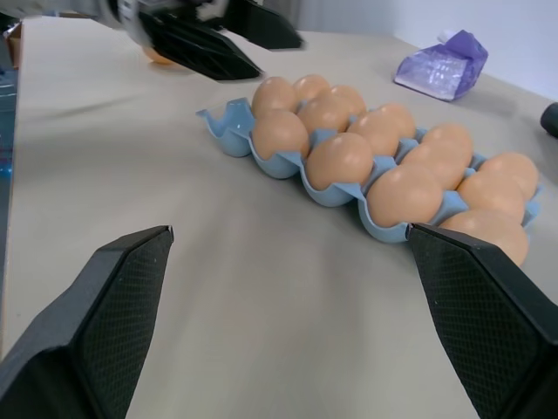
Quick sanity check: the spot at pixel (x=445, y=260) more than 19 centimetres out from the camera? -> No
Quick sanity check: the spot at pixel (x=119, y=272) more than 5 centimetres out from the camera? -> Yes
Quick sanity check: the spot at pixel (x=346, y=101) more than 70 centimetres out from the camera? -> No
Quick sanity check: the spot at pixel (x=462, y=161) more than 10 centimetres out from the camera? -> Yes
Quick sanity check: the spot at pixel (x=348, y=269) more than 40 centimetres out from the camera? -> No
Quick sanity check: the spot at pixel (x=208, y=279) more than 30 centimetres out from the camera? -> No
